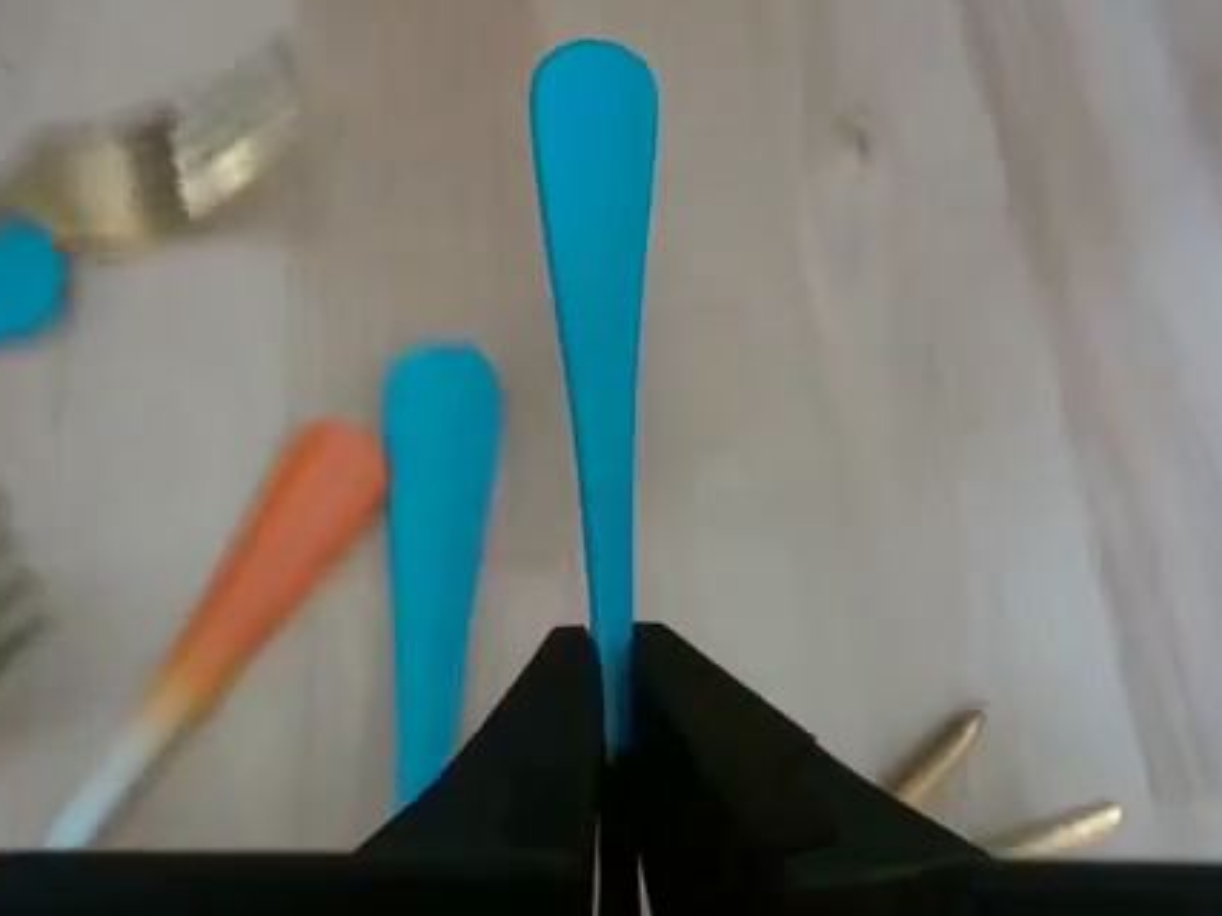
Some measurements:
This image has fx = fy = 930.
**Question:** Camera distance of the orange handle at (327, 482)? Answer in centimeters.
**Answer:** About 14.7cm from the camera.

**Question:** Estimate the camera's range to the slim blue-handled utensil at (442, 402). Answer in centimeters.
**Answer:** The camera is 15.4cm from the slim blue-handled utensil at (442, 402).

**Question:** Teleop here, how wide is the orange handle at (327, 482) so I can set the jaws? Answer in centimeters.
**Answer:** About 1.4cm, judging by the image.

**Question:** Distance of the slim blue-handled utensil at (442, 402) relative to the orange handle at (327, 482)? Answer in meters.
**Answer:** 0.023m or so.

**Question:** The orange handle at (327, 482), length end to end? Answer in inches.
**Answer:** My estimate is 2.0in.

